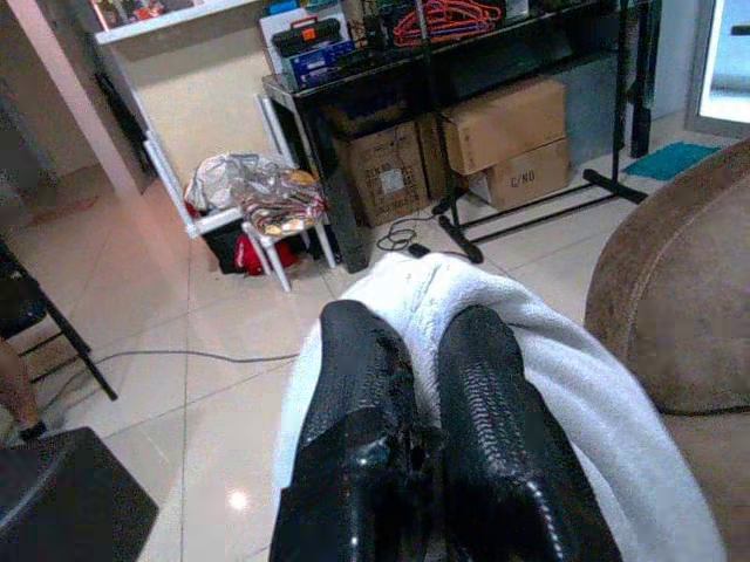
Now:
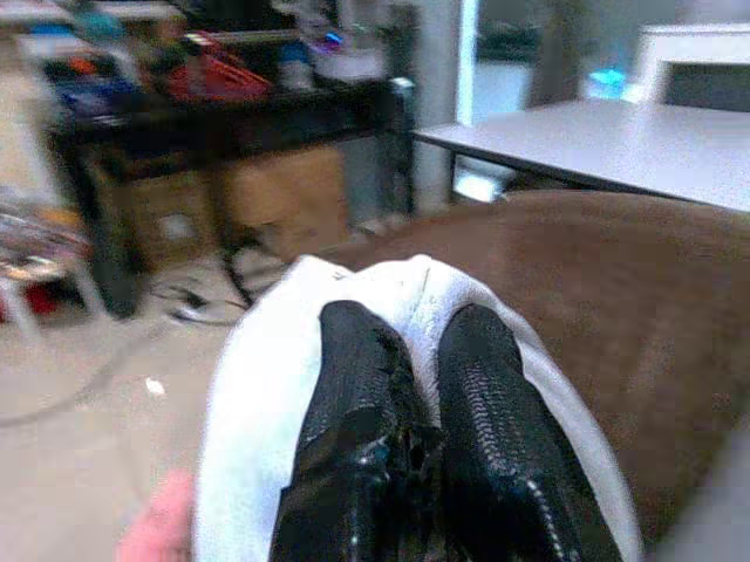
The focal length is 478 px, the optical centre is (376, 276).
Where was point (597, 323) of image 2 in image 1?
out of view
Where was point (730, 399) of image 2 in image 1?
out of view
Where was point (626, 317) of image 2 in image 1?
out of view
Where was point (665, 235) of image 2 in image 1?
out of view
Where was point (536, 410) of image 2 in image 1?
on the gripper
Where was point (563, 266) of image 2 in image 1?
out of view
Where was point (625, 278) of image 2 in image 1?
out of view
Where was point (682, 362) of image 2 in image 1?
out of view
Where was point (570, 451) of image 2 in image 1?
on the gripper
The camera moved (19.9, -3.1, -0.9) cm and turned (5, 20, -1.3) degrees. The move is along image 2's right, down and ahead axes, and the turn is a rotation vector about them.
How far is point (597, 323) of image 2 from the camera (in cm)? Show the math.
In image 1: out of view, so can't triangulate
Depth ≈ 56.4 cm
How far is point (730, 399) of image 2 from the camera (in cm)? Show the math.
In image 1: out of view, so can't triangulate
Depth ≈ 47.5 cm
